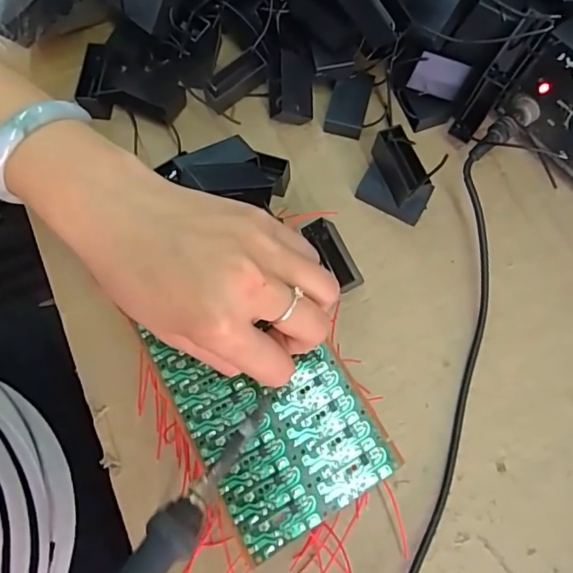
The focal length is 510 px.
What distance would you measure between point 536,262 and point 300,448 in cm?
21.2

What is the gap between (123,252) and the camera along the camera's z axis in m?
0.226

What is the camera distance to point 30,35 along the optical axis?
364mm

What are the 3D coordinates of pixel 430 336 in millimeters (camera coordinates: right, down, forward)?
(98, 32, 348)

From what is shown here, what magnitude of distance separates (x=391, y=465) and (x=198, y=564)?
0.133 meters

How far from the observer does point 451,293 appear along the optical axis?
0.354 metres

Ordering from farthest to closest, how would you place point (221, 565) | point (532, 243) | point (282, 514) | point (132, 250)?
point (532, 243)
point (221, 565)
point (282, 514)
point (132, 250)

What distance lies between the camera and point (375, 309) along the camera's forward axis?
35.2 centimetres

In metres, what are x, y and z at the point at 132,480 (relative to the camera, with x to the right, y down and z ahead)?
(-0.096, 0.119, 0.333)

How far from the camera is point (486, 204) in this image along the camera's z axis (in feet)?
1.183

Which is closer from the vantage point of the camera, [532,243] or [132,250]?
[132,250]

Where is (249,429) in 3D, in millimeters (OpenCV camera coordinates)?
(-18, 71, 266)

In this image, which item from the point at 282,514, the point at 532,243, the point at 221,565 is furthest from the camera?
the point at 532,243

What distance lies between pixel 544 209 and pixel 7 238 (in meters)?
0.750

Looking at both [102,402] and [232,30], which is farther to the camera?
[232,30]

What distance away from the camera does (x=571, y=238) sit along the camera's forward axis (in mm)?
361

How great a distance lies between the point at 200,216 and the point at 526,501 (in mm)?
266

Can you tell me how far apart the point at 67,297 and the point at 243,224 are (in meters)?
0.181

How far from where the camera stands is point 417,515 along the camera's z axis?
32.5 centimetres

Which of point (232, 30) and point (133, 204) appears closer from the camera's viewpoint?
point (133, 204)

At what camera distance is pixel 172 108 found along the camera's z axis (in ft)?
1.239

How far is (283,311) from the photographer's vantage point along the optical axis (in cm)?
23.1

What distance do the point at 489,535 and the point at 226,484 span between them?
0.166 metres
